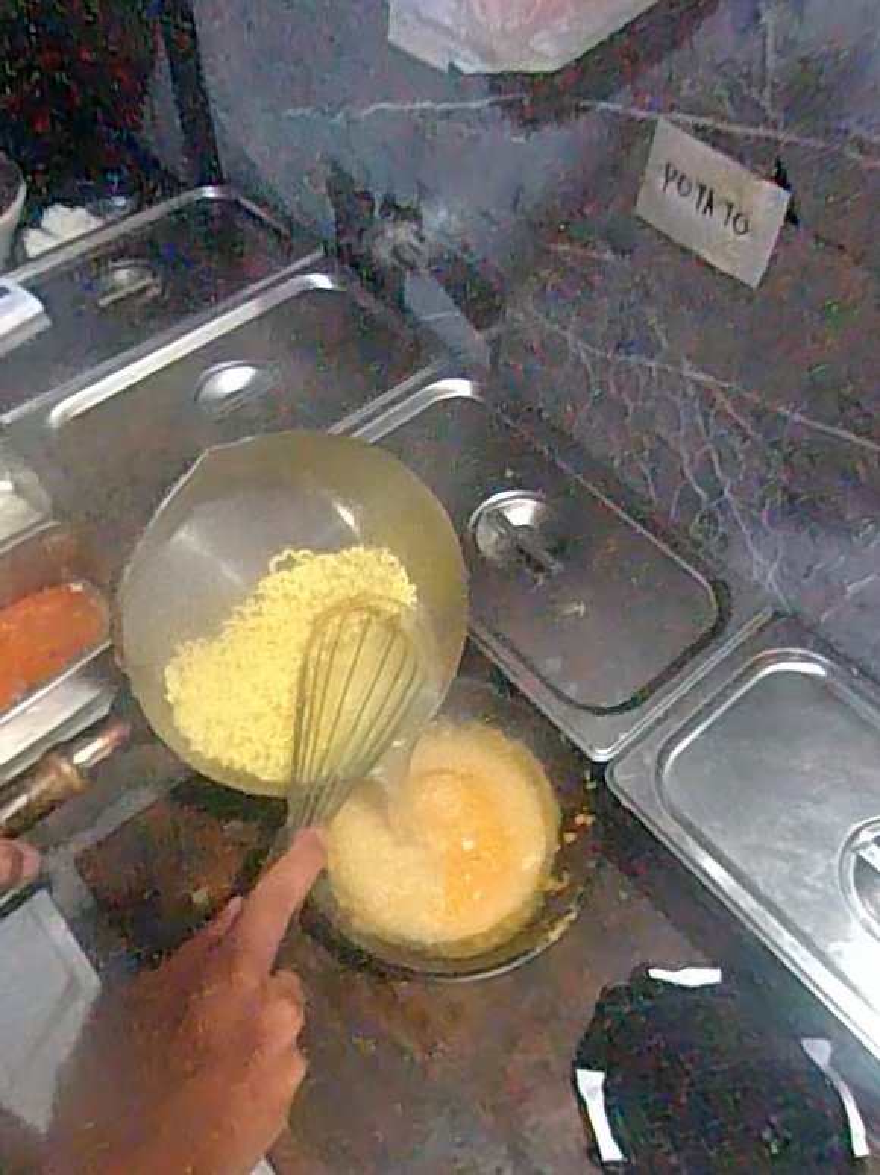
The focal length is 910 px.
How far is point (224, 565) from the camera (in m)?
0.542
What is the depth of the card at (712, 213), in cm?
48.5
